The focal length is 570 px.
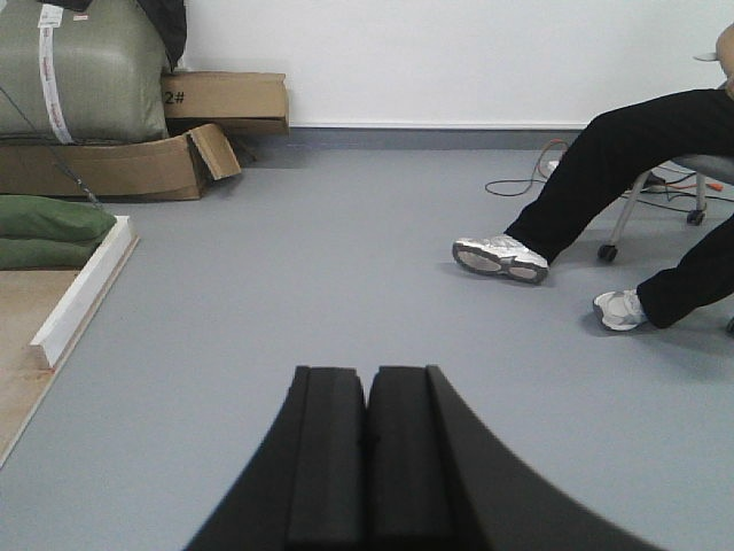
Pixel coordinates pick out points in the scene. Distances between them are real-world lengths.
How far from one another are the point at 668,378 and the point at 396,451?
5.113ft

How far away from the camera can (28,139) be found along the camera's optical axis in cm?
202.7

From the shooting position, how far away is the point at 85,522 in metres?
1.07

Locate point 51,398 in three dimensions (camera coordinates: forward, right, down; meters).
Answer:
(1.332, -0.734, 0.333)

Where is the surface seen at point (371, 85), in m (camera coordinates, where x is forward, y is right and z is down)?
(2.577, 0.021, -0.775)

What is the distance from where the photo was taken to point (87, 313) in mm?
1589

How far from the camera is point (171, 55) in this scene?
7.577ft

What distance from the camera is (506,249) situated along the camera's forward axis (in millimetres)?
1768

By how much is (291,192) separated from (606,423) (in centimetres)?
147.8

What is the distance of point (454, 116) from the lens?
2668 mm

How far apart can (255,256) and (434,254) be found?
0.60m

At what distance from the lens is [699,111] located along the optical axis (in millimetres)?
1578

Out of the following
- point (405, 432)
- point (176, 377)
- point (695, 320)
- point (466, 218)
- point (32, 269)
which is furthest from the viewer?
point (466, 218)

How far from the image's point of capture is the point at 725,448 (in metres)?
1.25

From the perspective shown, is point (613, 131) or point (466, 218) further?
point (466, 218)

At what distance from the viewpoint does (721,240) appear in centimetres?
140.2

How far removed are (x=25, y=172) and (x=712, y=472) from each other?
232.5 cm

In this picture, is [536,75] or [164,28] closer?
[164,28]

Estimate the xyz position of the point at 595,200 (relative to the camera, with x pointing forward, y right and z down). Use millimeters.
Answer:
(1740, 700, -171)

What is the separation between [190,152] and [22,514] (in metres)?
1.40

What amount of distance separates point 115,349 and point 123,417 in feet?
0.83

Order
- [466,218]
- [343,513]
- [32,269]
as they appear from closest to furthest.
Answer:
[343,513] → [32,269] → [466,218]

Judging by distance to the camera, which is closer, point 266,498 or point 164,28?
point 266,498
